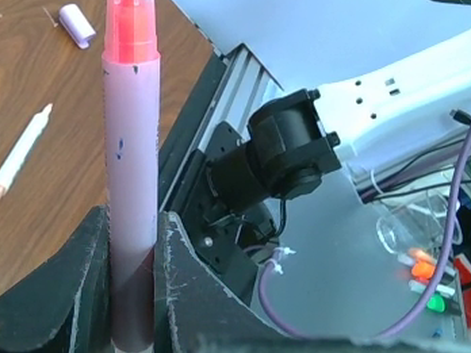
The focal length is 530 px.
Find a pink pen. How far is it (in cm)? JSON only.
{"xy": [130, 60], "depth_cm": 9.6}
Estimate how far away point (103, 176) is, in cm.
48.1
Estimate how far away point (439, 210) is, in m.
0.881
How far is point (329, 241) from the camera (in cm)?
69.4
